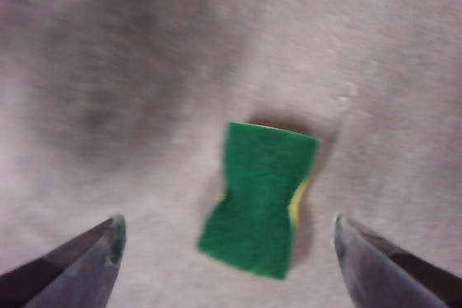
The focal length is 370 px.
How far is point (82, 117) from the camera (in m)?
0.326
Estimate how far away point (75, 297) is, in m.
0.096
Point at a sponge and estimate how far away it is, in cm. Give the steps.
Location: (249, 231)
Edges: (239, 268), (274, 128)
Apparent size = √((274 - 239)² + (268 - 128)²) = 144 px
True size ≈ 9.7 cm
Distance = focal length · true size / apparent size = 370 · 9.7 / 144 = 24.9 cm
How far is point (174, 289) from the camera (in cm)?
29.2
